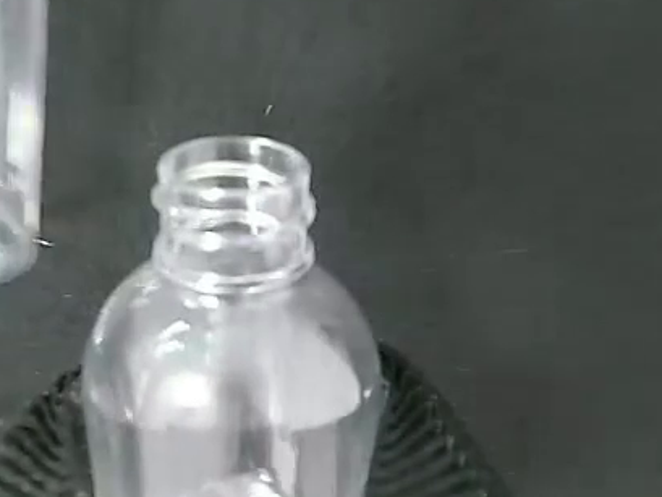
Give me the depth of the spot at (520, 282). about 17.8 cm
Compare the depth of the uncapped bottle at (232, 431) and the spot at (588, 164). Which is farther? the spot at (588, 164)
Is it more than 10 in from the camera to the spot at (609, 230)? nope
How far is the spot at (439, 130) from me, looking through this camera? about 16.2 cm
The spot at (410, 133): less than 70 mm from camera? nope
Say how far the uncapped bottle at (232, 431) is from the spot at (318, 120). about 7.8 cm
